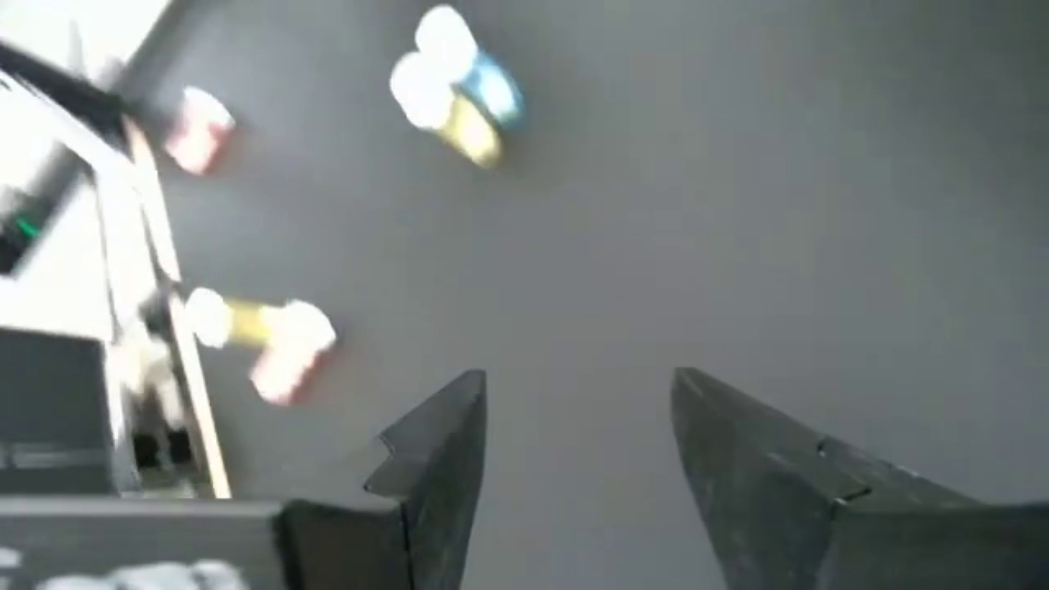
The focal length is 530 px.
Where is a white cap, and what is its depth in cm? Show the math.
Location: (423, 95)
Opposite edges: (403, 108), (439, 77)
Size in pixels = sqrt((439 - 403)^2 + (108 - 77)^2) = 48 px
Actual size: about 2.5 cm
Distance from the camera = focal length * actual size / size in pixels = 530 * 2.5 / 48 = 27.6 cm
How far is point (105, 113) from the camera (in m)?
0.58
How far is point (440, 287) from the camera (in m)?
0.32
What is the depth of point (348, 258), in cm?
37.1
